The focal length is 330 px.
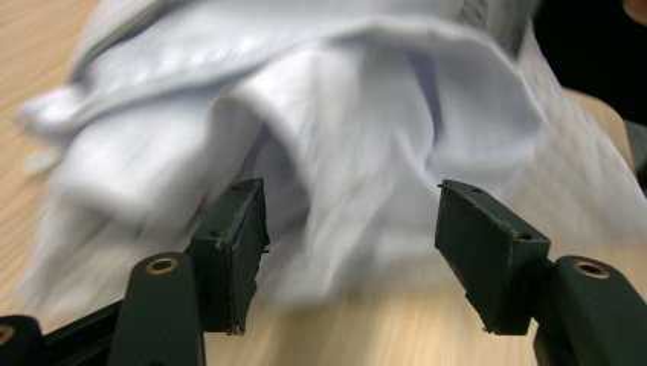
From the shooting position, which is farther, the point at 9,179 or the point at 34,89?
the point at 34,89

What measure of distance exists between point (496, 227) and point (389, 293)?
10.2 cm

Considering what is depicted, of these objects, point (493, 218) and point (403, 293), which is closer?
point (493, 218)

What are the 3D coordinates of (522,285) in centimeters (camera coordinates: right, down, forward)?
(4.2, 2.1, 6.9)

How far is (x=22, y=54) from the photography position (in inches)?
9.53

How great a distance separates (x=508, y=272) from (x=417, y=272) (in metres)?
0.106

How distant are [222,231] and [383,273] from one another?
11.7 cm

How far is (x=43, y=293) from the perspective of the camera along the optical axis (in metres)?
0.135

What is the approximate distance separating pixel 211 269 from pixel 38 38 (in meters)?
0.301

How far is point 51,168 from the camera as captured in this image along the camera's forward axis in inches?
7.33

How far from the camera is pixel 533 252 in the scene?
0.067m

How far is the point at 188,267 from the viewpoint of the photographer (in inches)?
2.50

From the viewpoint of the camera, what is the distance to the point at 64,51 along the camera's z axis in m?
0.249

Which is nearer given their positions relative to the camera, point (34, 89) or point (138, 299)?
point (138, 299)

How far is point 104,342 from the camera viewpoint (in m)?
0.060

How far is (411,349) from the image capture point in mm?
151

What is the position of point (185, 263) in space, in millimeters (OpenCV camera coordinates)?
(-27, 16, 65)

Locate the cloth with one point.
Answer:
[366,115]
